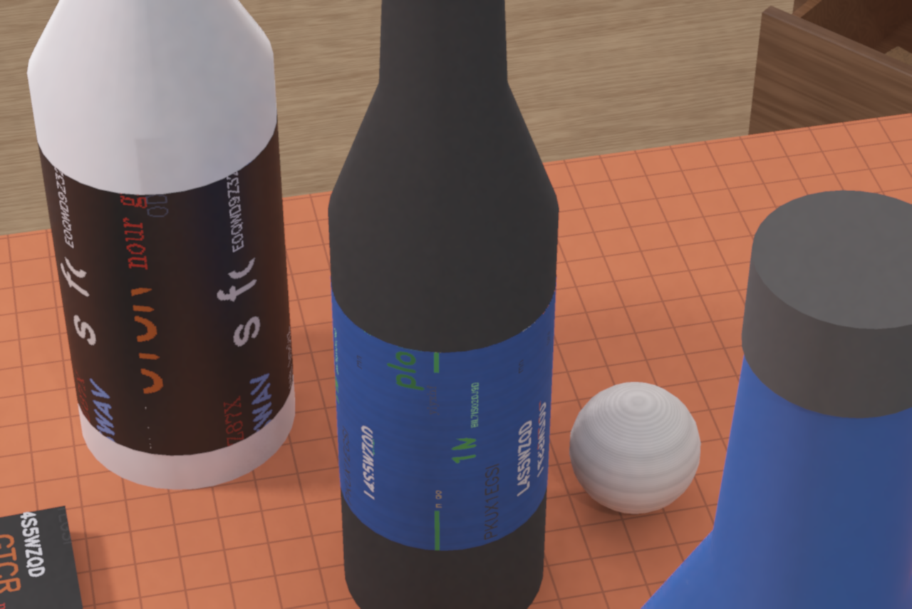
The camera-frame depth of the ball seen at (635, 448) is 0.66 metres.
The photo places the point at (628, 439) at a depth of 0.66 metres.
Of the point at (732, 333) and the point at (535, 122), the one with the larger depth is the point at (535, 122).
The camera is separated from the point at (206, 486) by 0.70 metres.
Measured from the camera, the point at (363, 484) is 0.62 metres away.
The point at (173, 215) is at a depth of 0.62 metres.
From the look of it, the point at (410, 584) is 0.63 metres from the camera.
